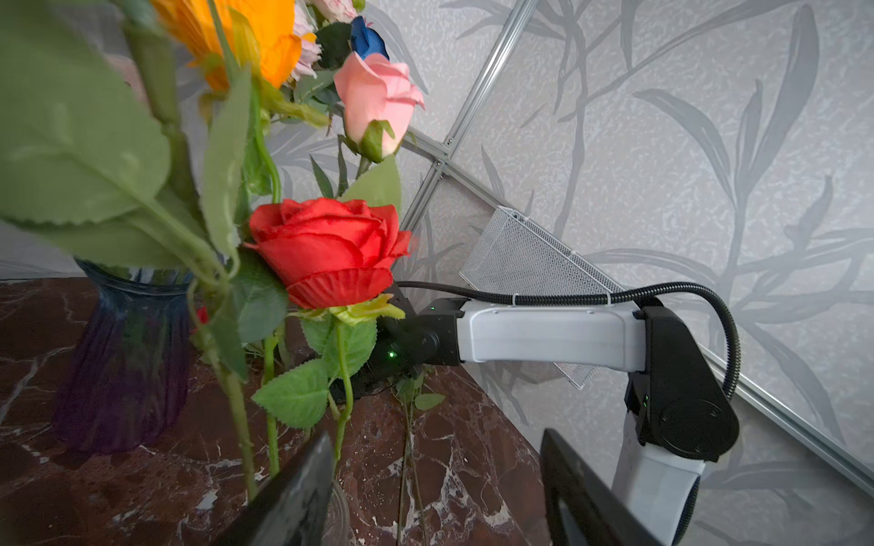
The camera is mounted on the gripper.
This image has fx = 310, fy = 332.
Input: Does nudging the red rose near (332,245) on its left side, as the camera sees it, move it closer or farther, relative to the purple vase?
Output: farther
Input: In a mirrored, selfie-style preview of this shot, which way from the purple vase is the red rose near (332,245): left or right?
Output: left
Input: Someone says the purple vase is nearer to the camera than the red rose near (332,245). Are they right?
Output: no
